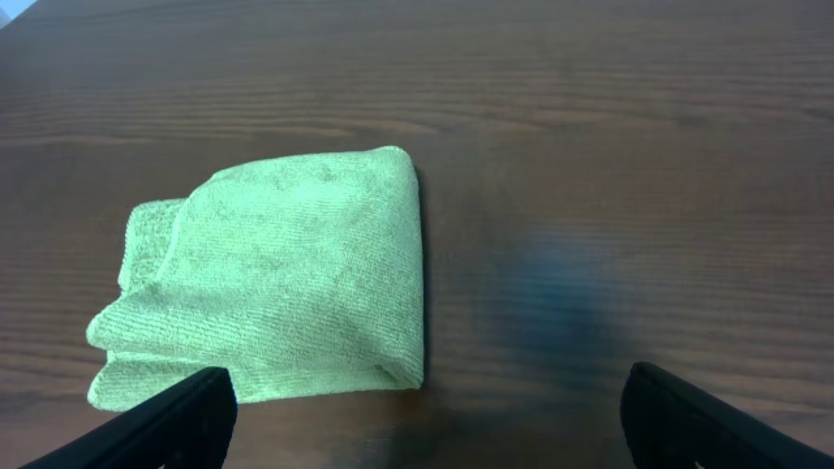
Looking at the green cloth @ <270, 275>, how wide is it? 14.6 centimetres
